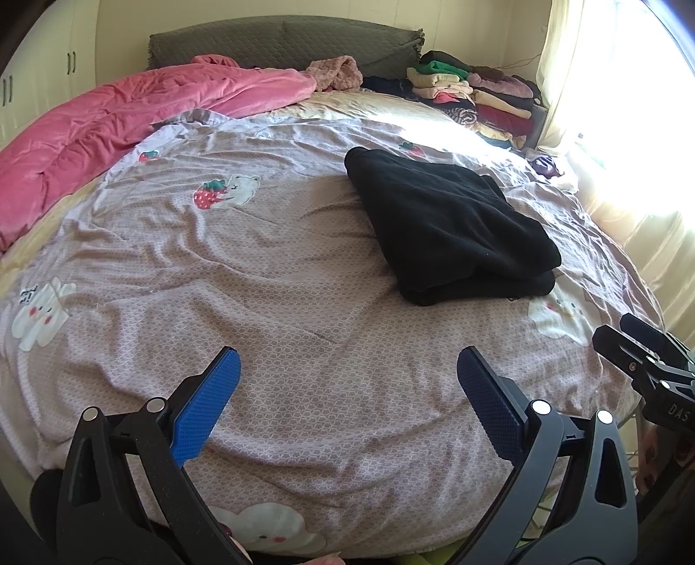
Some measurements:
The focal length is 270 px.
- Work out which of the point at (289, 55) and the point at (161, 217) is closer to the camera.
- the point at (161, 217)
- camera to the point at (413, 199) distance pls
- 9.5 inches
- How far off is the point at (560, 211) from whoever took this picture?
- 18.4 inches
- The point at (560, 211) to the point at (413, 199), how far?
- 19.8 inches
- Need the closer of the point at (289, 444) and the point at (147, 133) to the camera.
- the point at (289, 444)
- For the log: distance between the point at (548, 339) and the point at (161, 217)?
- 17.9 inches
